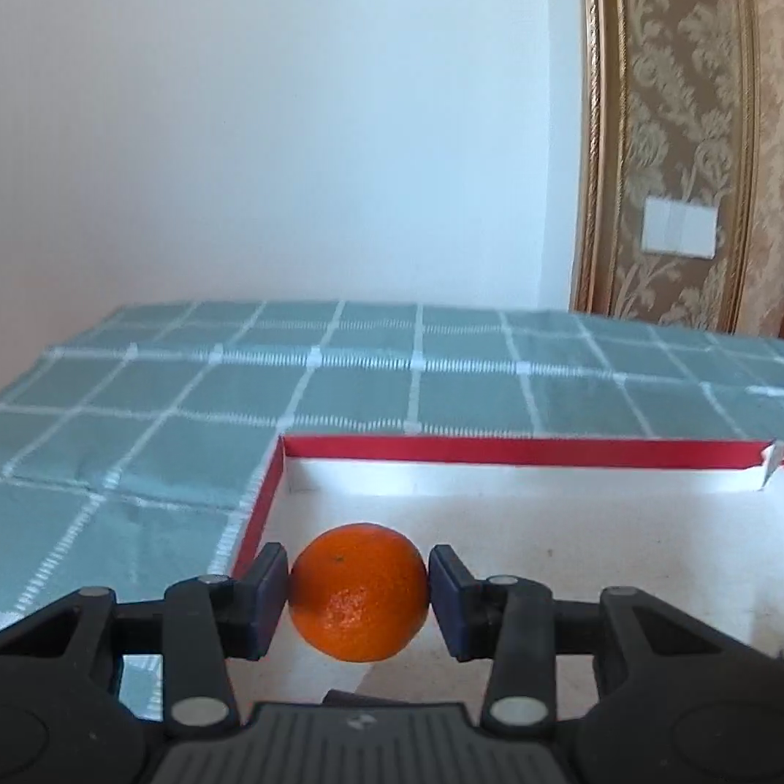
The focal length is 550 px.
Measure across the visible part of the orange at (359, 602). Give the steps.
Actual span ~ 3.7 cm
Edge pixels: (359, 522), (359, 663)
Span in pixels = 663 - 522 = 141 px
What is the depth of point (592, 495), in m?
0.287
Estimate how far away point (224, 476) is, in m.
0.320
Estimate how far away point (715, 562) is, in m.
0.239
